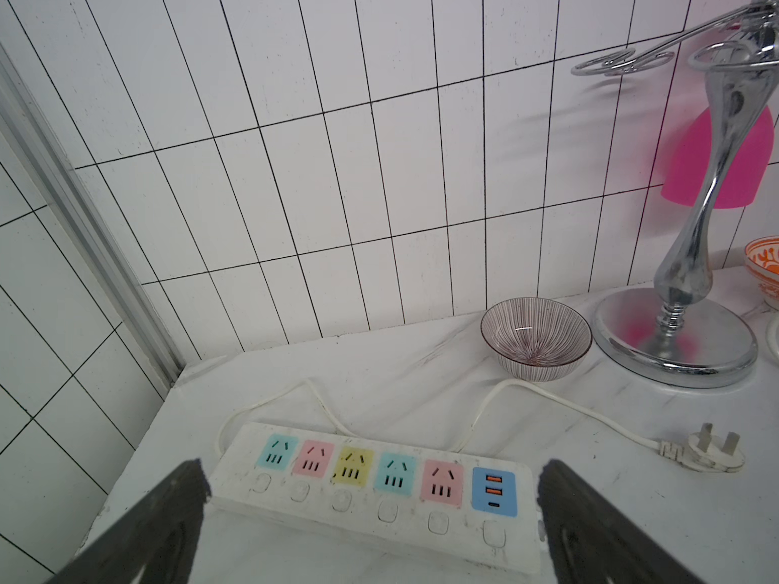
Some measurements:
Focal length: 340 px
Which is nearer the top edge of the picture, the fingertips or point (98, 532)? the fingertips
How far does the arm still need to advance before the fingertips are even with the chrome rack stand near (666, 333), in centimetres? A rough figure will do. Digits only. 25
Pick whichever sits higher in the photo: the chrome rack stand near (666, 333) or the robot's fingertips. the chrome rack stand near (666, 333)
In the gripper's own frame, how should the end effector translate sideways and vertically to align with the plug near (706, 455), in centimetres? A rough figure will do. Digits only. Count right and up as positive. 27, -15
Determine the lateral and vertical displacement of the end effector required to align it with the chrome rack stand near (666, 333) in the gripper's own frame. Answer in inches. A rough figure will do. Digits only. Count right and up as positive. 13, -5
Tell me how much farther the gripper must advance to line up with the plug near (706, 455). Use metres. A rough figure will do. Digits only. 0.12
